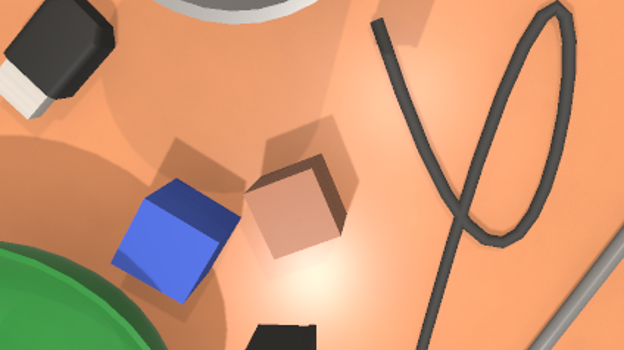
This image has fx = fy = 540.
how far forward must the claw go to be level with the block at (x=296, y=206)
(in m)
0.088
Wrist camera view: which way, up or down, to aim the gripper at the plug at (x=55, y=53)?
up
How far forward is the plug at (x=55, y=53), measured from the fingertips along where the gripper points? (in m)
0.098
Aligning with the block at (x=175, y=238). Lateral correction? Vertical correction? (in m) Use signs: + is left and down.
[0.114, 0.000]
